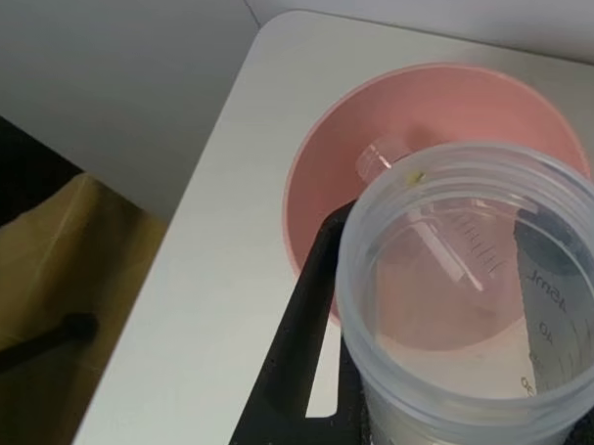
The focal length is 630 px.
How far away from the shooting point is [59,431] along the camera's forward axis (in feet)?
4.36

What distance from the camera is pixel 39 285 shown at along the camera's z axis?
144.8 centimetres

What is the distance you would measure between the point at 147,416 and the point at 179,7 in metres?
0.29

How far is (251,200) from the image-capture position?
41.8 centimetres

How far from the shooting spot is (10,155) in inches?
38.53

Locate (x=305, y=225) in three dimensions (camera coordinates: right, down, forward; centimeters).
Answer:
(0.6, 0.2, 32.8)

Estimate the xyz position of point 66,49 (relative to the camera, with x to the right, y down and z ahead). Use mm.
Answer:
(-207, -158, 619)

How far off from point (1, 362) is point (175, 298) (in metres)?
0.95

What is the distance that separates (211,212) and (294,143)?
0.229 ft

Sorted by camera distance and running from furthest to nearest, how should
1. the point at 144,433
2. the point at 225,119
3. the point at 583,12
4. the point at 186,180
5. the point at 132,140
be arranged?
1. the point at 186,180
2. the point at 132,140
3. the point at 225,119
4. the point at 144,433
5. the point at 583,12

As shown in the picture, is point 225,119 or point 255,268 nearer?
point 255,268

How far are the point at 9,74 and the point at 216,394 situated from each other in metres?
0.51

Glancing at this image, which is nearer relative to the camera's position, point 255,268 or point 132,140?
point 255,268

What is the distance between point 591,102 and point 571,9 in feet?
0.20

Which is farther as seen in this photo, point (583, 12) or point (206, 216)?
point (206, 216)

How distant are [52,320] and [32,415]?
0.635ft

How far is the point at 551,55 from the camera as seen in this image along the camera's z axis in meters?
0.38

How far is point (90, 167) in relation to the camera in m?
0.97

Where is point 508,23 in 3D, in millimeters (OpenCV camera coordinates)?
(128, -120, 370)

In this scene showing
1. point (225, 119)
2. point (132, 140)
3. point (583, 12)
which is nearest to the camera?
point (583, 12)

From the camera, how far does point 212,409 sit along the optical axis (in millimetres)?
381

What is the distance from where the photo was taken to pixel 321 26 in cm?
44.1

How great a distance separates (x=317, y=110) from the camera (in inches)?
16.59
